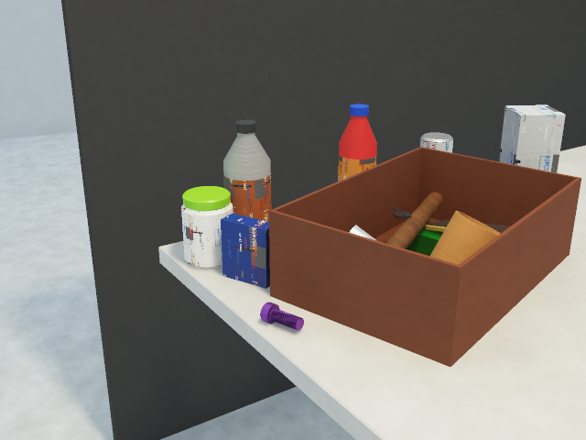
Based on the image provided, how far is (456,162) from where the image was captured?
109.2 centimetres

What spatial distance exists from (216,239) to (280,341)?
216 millimetres

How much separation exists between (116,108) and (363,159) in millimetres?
495

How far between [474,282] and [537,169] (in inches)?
14.86

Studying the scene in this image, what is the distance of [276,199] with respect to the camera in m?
1.546

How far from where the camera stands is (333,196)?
37.58 inches

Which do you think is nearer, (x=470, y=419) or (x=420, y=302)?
(x=470, y=419)

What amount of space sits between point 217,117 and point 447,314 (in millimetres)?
802

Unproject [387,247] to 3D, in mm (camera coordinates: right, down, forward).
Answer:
(104, 30, 756)

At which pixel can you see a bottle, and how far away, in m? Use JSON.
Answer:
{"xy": [248, 173], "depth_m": 0.983}

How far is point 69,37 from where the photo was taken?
1.192 metres

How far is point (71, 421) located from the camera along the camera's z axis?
1639 mm

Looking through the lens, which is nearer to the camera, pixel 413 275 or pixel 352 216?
pixel 413 275

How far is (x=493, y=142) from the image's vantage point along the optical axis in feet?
6.217

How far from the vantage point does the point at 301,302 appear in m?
0.867

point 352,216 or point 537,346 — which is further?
point 352,216

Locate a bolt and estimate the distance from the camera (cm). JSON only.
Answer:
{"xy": [279, 316], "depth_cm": 81.8}

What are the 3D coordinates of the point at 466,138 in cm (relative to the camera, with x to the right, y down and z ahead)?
(46.3, -21.6, 183.1)

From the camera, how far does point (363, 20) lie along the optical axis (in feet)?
5.009
